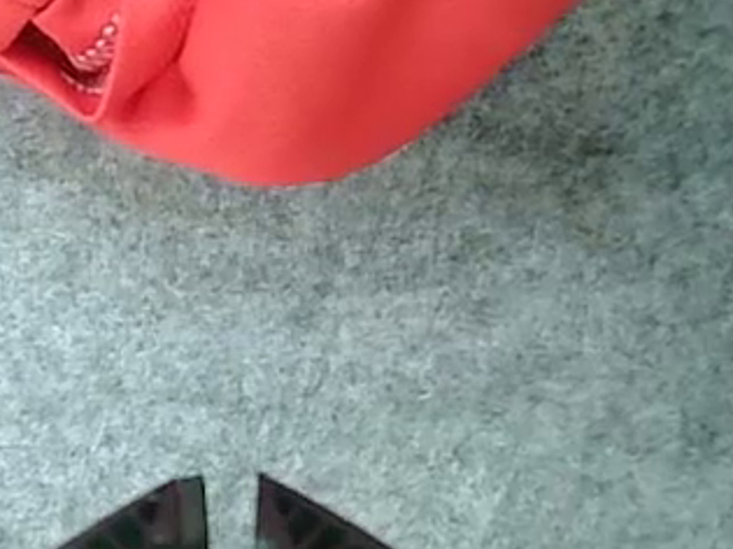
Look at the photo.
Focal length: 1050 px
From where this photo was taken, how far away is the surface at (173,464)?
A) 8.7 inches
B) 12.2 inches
A
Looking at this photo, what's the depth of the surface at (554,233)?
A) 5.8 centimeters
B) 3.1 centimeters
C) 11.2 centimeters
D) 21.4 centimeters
D
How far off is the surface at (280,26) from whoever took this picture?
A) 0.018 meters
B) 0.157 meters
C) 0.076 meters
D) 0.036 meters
B
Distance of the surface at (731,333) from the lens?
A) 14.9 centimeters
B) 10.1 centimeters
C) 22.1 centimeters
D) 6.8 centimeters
C
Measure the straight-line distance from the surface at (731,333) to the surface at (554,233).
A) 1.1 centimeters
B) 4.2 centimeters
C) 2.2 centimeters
B
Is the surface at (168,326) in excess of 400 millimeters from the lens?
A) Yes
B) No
B
